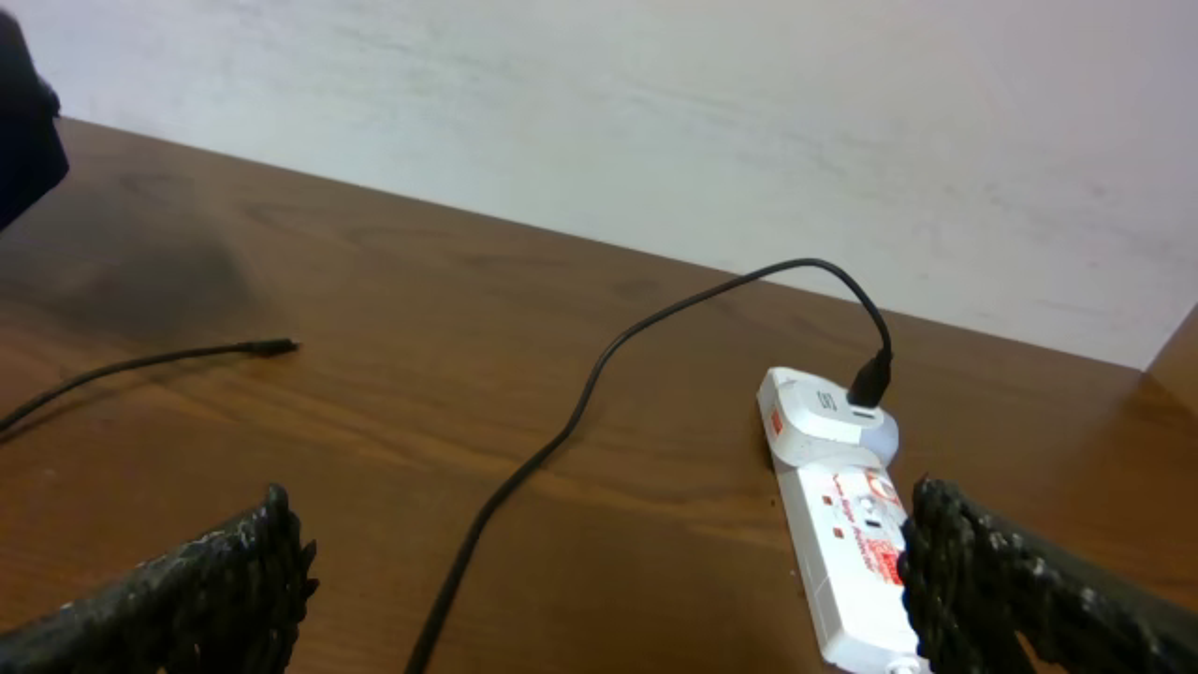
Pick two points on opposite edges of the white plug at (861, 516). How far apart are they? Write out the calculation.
True size ≈ 6.1 cm
Edges: (792, 534), (901, 507)
Size in the image = sqrt((901 - 792)^2 + (534 - 507)^2) = 112 px
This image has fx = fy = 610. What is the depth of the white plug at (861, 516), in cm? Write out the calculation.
Distance from the camera = focal length * true size / size in the image = 610 * 6.1 / 112 = 33.2 cm
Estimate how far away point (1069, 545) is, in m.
0.362
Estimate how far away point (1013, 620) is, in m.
0.074
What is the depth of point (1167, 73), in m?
0.506
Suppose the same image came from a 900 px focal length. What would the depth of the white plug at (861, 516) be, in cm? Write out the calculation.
Distance from the camera = focal length * true size / size in the image = 900 * 6.1 / 112 = 49.0 cm
